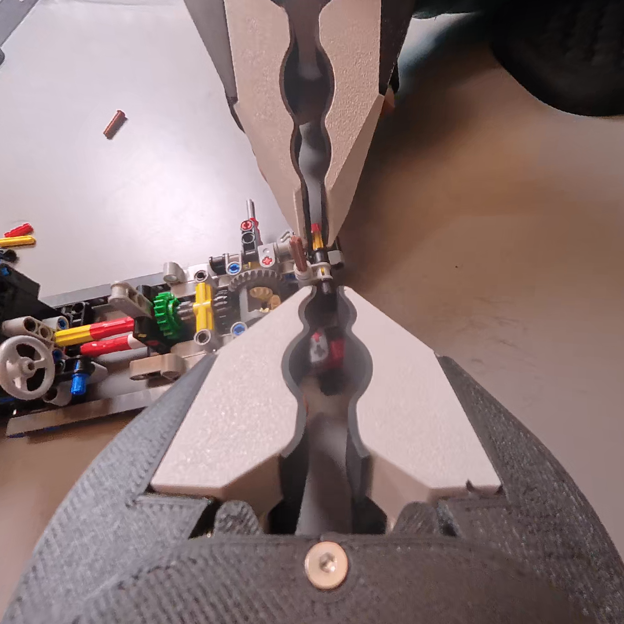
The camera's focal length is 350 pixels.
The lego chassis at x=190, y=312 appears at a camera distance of 16 cm.
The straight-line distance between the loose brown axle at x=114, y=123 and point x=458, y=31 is 27 cm.
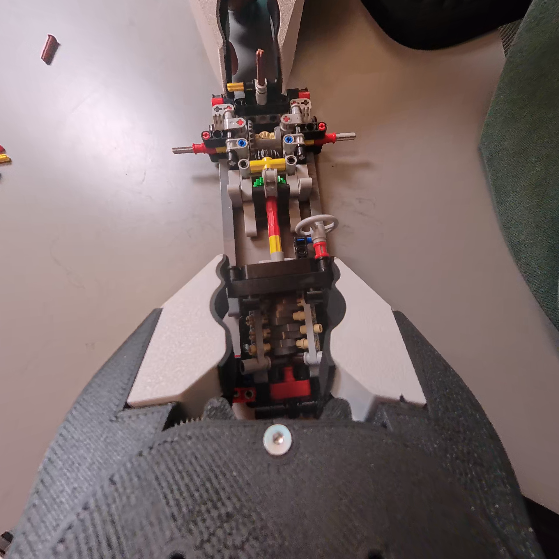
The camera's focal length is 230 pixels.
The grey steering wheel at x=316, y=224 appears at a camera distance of 14 cm.
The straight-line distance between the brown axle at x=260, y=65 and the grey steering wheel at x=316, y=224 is 11 cm.
